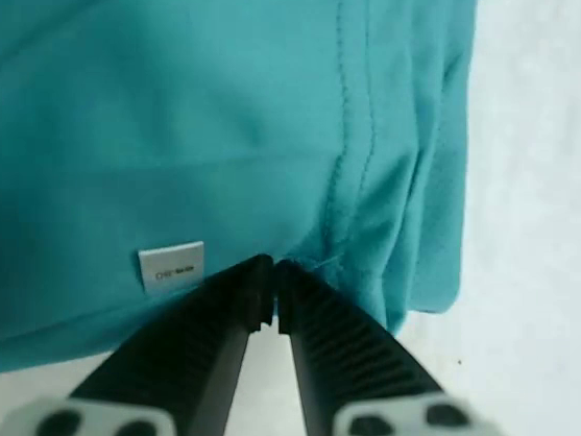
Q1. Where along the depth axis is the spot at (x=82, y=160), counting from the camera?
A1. Approximately 11 cm.

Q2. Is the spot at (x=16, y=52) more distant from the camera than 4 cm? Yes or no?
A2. Yes.

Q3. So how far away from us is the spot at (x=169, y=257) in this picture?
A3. Approximately 12 cm.

